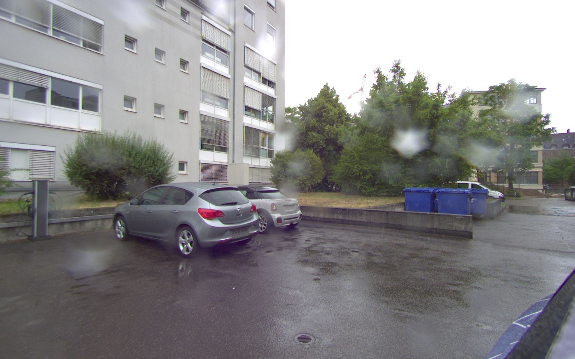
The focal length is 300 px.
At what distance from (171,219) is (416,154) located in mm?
14185

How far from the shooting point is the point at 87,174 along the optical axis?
10.1m

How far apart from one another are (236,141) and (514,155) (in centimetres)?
3462

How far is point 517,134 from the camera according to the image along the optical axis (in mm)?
35351

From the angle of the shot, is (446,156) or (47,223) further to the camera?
(446,156)

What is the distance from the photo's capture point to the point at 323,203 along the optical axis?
11839mm

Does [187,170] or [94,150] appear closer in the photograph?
[94,150]

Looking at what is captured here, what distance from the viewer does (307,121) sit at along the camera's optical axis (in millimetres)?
36024

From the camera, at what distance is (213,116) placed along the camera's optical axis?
20.3 metres

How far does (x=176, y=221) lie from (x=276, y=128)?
70.2ft

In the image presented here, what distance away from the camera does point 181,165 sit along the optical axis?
60.1 ft

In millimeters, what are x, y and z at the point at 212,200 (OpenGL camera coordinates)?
(-1446, -490, -6070)

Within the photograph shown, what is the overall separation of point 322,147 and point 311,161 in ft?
43.5

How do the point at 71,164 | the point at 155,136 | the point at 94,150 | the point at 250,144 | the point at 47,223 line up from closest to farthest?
1. the point at 47,223
2. the point at 71,164
3. the point at 94,150
4. the point at 155,136
5. the point at 250,144

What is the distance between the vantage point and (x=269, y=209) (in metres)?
8.70

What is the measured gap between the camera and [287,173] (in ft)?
70.3

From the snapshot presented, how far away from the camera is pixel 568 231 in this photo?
10.1 metres

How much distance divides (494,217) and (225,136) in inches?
652

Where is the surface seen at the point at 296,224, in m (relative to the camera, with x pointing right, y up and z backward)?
(0.43, -1.55, -9.90)

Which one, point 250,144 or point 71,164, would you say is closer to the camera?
point 71,164

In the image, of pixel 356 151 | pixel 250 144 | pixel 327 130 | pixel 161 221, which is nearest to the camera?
pixel 161 221

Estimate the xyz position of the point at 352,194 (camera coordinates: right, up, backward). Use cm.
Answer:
(431, -114, -1874)

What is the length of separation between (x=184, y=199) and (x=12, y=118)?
10.4 metres
